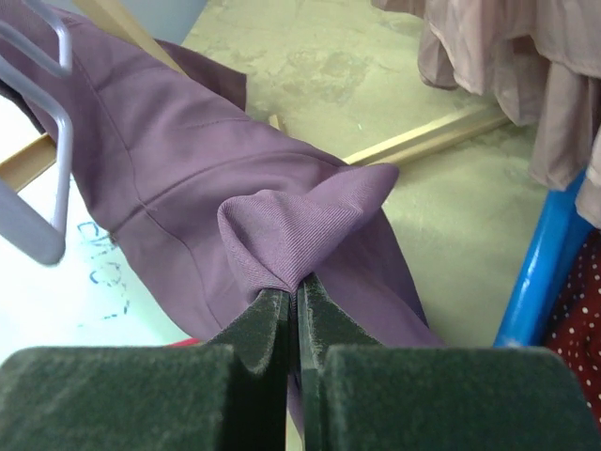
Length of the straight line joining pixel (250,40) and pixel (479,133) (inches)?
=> About 16.3 inches.
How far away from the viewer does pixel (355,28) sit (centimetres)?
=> Looks like 58.6 centimetres.
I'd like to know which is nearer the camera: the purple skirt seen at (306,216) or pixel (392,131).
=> The purple skirt seen at (306,216) is closer to the camera.
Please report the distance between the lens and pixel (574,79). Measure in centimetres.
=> Approximately 20.2 centimetres.
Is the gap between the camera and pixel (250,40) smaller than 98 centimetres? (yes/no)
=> yes
